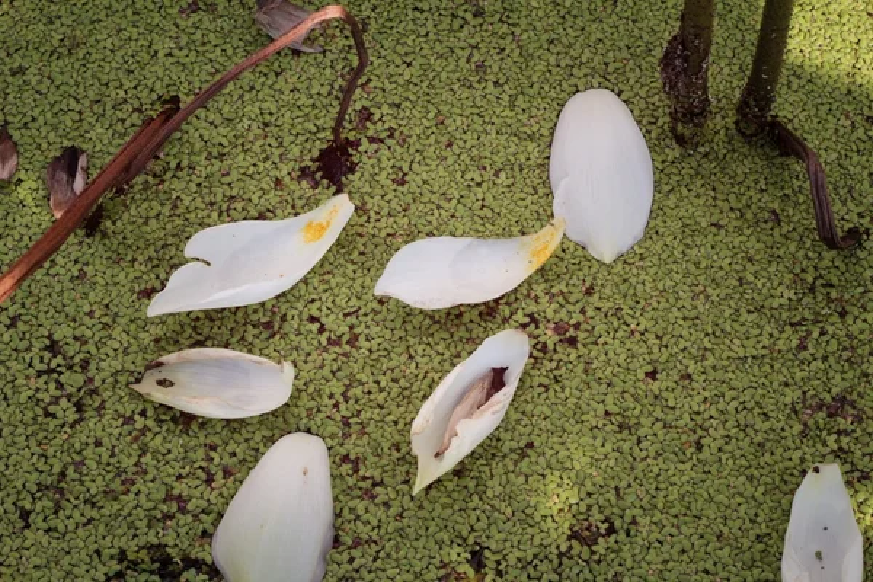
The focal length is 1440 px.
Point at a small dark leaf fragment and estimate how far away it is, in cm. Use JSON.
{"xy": [66, 179], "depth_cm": 65.3}
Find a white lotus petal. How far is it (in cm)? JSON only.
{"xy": [252, 259], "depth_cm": 63.4}
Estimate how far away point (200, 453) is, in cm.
61.9
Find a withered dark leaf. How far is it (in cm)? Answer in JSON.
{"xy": [472, 403], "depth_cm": 61.4}
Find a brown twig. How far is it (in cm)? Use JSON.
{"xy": [815, 185], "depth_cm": 62.9}
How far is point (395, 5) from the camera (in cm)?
68.9
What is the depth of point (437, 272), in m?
0.634
